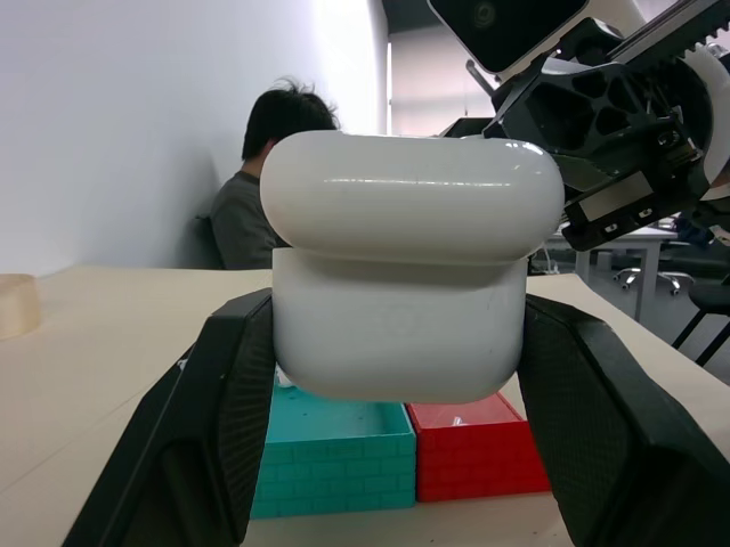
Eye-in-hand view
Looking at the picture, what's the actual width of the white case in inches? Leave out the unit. 2
